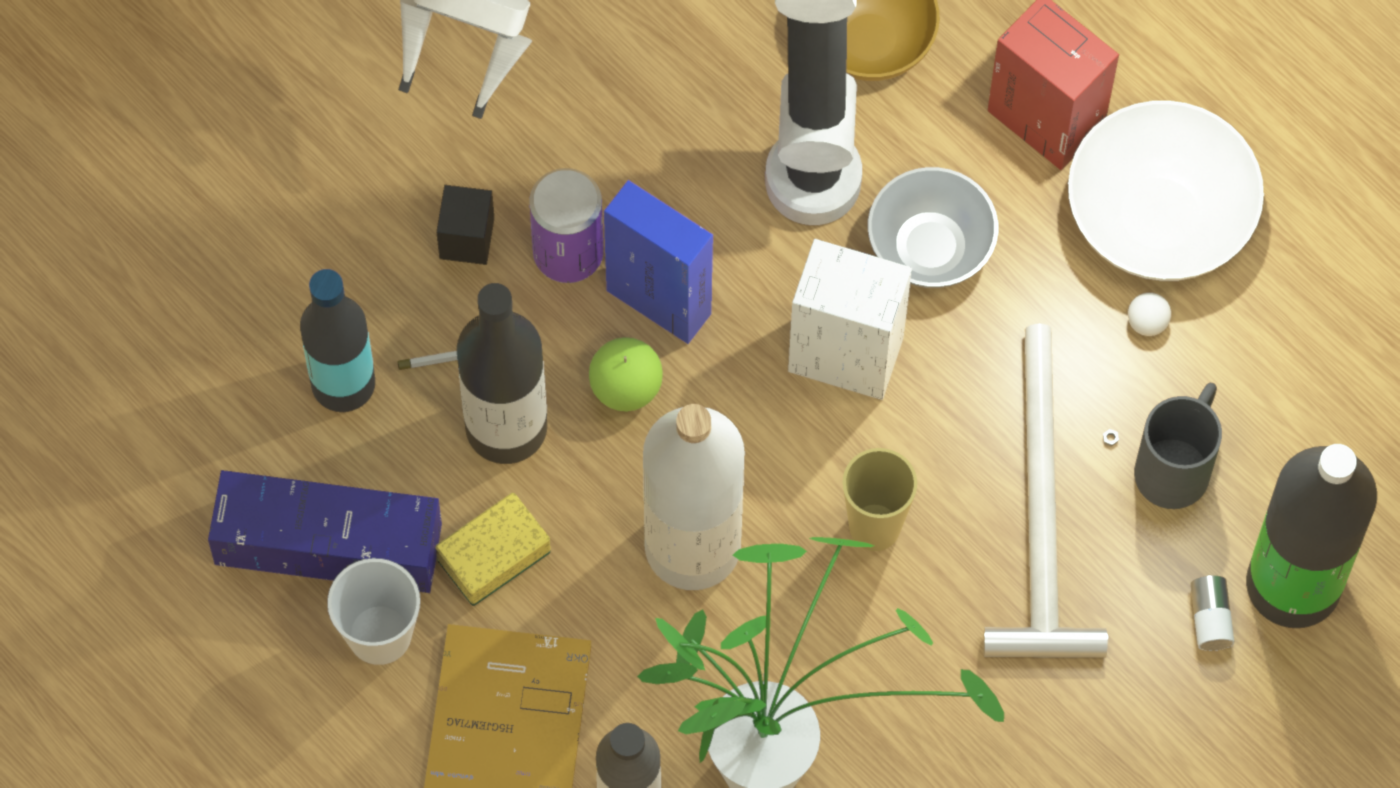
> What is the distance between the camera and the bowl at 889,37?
14.8 ft.
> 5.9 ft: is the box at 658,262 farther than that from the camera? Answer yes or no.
yes
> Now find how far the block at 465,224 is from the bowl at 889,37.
About 1.5 ft, straight-line.
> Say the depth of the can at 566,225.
Maybe 14.1 ft.
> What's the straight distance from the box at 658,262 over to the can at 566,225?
I'd say 0.3 ft.
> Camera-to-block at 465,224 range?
Roughly 14.3 ft from the viewpoint.
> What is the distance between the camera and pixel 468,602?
Around 14.1 ft.
